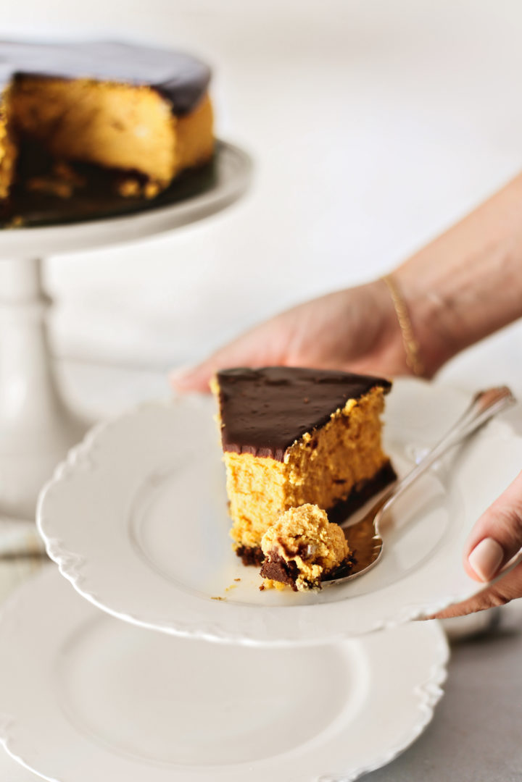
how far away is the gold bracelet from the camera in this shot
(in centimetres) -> Somewhere near 74.5 cm.
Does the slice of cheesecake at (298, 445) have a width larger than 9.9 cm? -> No.
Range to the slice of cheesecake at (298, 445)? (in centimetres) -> Roughly 54.8 cm from the viewpoint.
